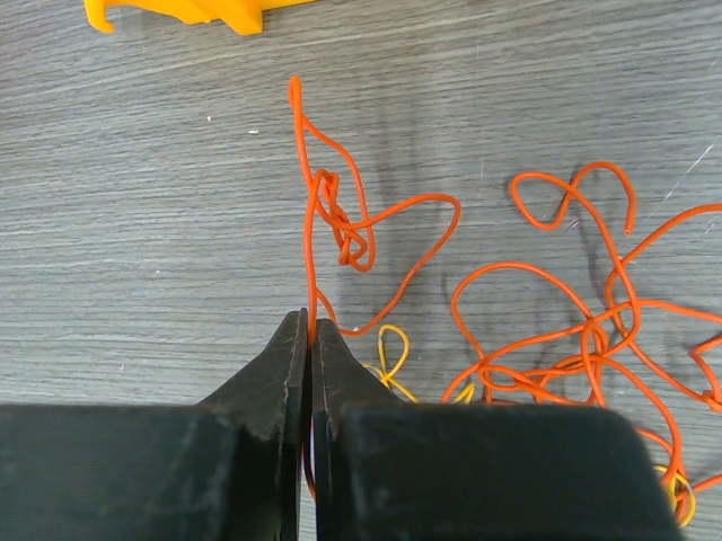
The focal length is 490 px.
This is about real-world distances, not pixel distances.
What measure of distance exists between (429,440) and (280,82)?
0.18 m

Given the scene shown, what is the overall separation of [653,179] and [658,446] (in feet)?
0.29

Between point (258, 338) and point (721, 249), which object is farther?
point (258, 338)

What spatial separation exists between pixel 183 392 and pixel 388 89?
0.15 m

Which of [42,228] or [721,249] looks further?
[42,228]

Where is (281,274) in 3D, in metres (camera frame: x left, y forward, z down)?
(0.033, 0.197, 0.002)

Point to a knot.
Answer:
(345, 231)

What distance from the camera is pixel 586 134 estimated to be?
17.0 centimetres

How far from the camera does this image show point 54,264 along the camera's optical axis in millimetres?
224

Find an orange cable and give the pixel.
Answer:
(310, 271)

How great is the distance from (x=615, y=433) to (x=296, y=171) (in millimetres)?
172

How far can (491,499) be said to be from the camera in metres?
0.03

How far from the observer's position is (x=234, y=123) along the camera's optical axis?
19.9 cm

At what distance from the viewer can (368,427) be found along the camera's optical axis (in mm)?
34

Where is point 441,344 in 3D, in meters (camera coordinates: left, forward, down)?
(-0.029, 0.184, 0.027)

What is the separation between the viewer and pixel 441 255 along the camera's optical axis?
7.19 inches

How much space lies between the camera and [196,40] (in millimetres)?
201

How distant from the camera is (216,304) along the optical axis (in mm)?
205

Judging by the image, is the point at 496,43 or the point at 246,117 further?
the point at 246,117
